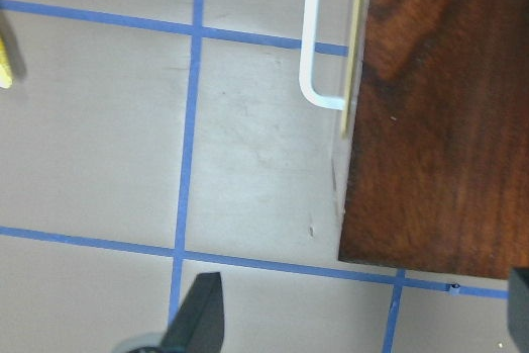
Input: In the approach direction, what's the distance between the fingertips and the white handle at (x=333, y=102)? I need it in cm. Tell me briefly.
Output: Around 15.6cm forward.
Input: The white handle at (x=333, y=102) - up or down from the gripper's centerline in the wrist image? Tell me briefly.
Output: Up.
